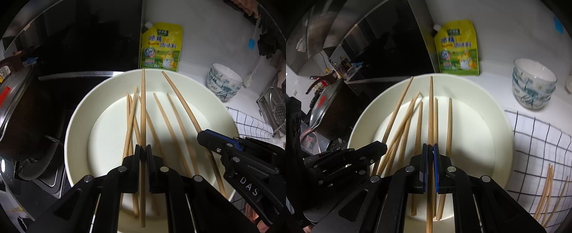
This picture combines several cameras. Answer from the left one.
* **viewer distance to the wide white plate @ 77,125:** 149 mm.
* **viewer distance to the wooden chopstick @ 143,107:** 159 mm.
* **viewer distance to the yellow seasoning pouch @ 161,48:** 288 mm.
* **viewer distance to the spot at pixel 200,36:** 240 mm.
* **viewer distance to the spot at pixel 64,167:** 167 mm.
